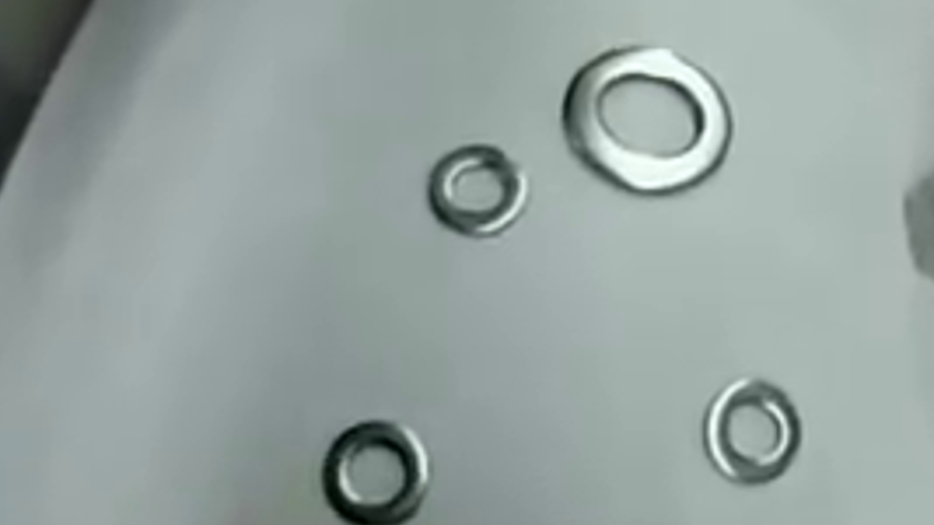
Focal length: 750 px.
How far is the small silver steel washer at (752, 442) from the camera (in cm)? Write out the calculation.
Real span ≈ 1.9 cm
Edge pixels: (752, 379), (752, 481)
Span in the image = 481 − 379 = 102 px
Distance from the camera = focal length × real span ÷ span in the image = 750 × 1.9 ÷ 102 = 14.0 cm
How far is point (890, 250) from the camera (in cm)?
14.0
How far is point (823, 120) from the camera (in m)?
0.148
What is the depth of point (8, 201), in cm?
15.0
